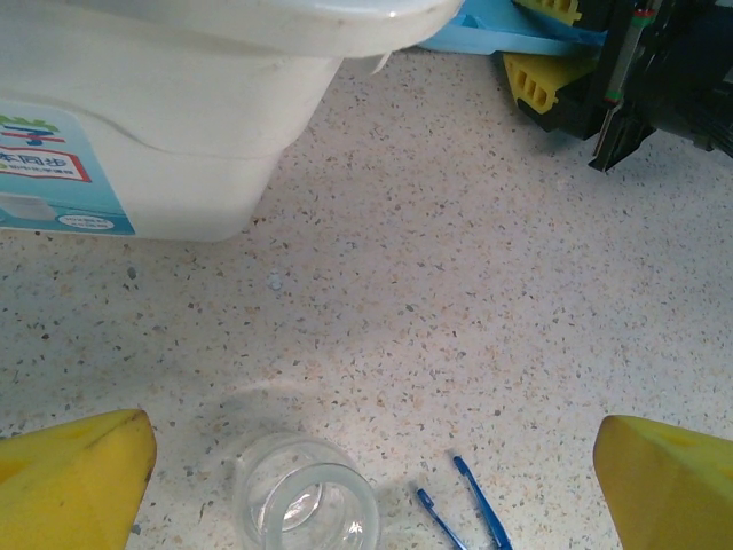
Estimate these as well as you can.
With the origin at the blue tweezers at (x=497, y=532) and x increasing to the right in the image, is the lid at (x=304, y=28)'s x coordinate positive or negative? negative
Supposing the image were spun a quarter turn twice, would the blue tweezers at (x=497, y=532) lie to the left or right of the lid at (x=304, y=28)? left
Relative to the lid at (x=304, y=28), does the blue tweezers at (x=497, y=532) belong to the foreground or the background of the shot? the background
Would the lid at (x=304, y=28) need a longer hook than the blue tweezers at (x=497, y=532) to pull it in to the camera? no
